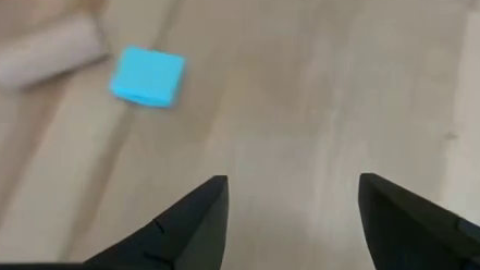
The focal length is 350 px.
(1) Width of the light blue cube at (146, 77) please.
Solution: That'd be about 3.7 centimetres.
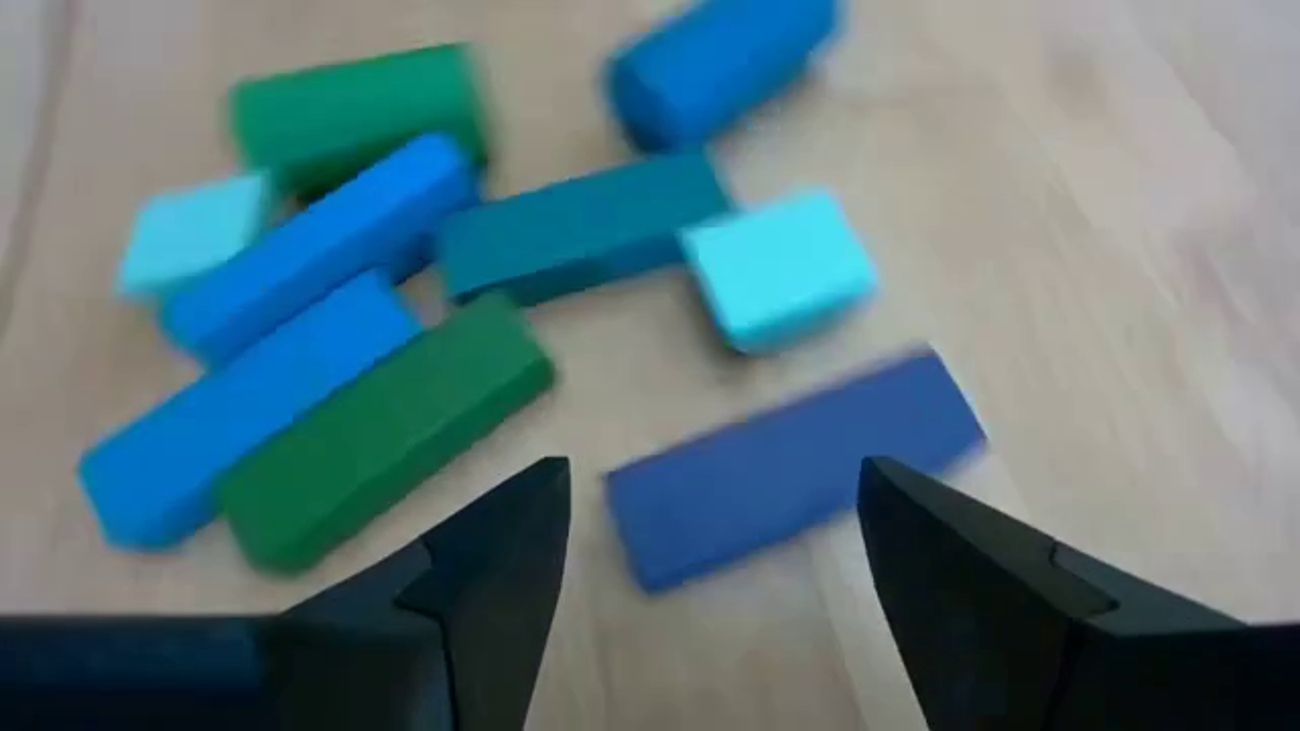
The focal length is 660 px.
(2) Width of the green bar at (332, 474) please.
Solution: That'd be about 2.6 centimetres.
